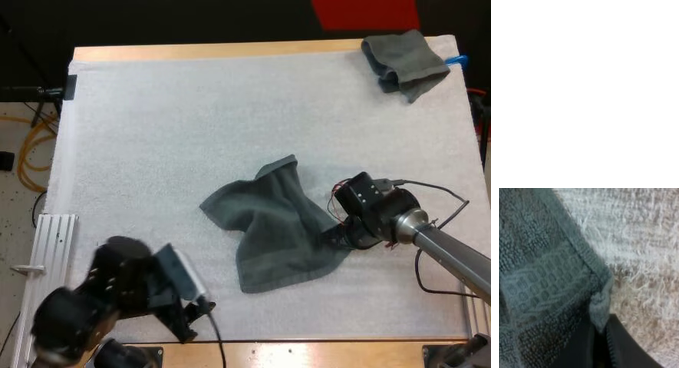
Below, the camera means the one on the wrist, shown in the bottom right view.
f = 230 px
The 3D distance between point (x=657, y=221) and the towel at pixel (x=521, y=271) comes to 82 millimetres.
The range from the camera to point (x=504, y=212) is 129 millimetres.
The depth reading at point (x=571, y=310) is 135 millimetres.
